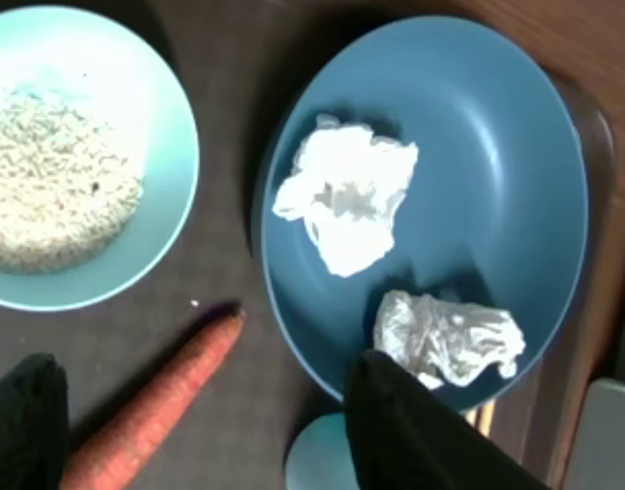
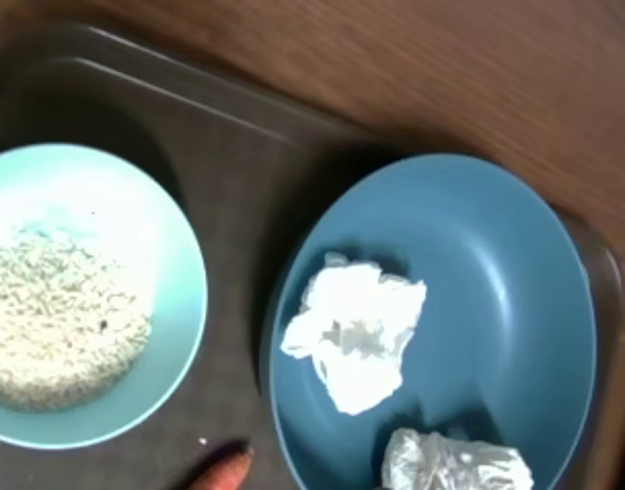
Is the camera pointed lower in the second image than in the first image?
No
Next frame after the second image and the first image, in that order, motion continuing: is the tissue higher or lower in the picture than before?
Higher
